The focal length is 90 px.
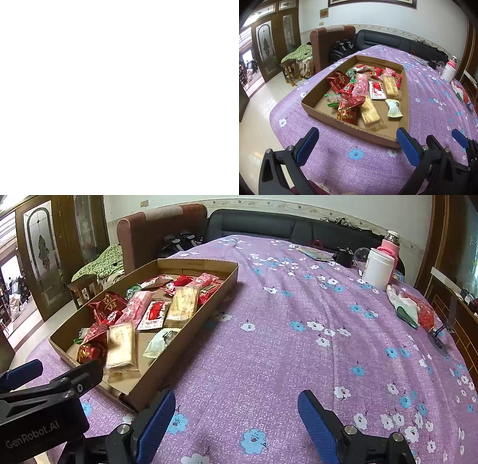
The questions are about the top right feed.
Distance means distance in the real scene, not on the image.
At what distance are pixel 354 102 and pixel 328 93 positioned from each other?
0.324 ft

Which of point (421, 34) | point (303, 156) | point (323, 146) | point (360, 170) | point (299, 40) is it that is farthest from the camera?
point (299, 40)

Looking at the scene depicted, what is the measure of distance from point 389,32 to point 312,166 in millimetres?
1943

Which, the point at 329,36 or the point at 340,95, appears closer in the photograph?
the point at 340,95

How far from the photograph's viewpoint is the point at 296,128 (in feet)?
0.490

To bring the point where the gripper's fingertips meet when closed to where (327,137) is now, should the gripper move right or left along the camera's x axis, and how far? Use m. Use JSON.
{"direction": "left", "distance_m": 0.055}

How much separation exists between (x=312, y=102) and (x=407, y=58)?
0.611 m

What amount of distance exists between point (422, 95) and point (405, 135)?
0.796ft

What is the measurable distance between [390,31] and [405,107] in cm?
177.7

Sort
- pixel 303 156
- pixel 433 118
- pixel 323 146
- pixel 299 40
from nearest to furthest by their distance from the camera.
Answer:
pixel 303 156, pixel 323 146, pixel 433 118, pixel 299 40

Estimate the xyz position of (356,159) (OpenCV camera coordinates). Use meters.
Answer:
(-0.002, 0.093, 0.127)

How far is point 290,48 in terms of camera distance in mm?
1996

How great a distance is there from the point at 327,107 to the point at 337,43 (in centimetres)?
131.1

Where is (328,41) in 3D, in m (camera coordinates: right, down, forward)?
(-0.436, -0.862, 1.096)

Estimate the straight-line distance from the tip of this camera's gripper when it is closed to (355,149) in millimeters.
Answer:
47

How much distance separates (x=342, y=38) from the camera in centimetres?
129.3

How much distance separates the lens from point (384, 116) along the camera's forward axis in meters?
0.191

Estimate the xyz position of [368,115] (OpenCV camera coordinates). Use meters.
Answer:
(0.021, 0.028, 0.177)

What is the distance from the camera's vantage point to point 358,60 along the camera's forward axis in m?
0.363

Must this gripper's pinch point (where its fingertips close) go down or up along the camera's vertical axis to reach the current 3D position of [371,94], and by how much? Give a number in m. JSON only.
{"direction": "up", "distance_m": 0.049}

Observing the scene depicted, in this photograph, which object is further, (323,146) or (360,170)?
(323,146)

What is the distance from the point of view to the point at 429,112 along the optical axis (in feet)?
0.674

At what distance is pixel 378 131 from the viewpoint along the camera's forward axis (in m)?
0.167

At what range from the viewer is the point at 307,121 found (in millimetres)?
167

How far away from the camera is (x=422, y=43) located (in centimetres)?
107.3

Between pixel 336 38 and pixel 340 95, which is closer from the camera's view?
pixel 340 95

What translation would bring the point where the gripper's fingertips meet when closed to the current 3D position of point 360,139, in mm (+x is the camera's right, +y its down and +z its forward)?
(4, 34, 22)
